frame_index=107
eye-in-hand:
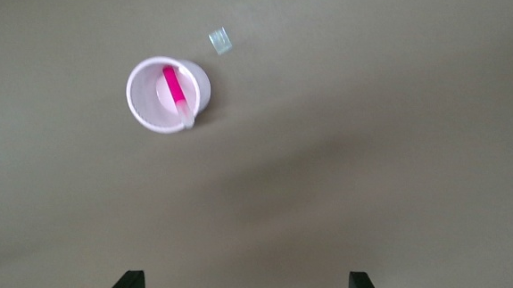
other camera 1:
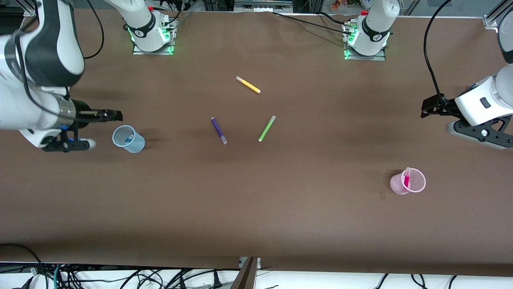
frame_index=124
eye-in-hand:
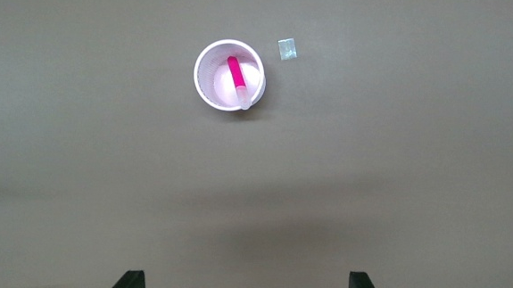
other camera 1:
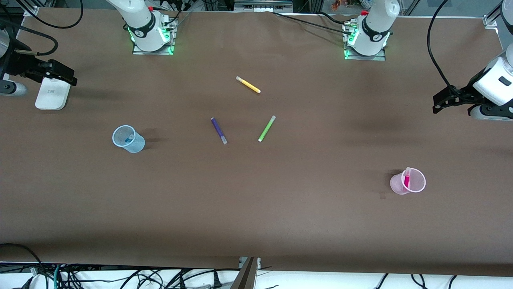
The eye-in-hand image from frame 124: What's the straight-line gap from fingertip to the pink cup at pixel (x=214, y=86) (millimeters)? 392 mm away.
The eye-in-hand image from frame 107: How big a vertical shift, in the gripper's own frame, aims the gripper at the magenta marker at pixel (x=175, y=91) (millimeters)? Nudge it 111 mm up.
